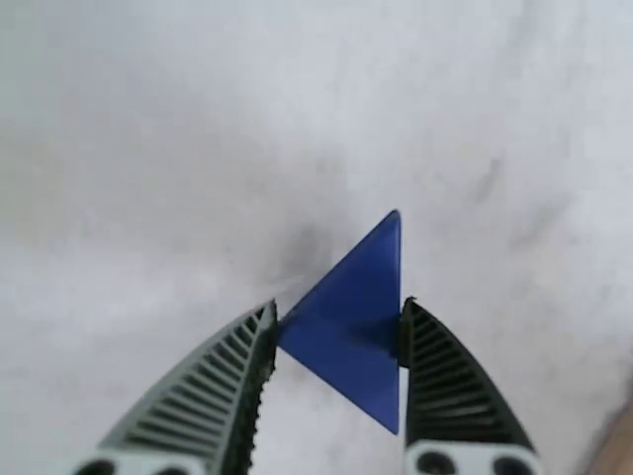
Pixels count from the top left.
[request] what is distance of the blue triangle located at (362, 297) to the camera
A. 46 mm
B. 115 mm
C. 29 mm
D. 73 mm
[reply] B
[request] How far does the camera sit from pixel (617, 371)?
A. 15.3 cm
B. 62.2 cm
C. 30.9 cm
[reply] A
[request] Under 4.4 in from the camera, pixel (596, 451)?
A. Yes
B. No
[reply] B
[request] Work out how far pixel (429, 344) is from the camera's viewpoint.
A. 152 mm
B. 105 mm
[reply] B
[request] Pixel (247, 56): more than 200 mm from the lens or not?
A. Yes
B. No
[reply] B
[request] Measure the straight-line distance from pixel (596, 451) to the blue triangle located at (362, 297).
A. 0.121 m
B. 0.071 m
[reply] A
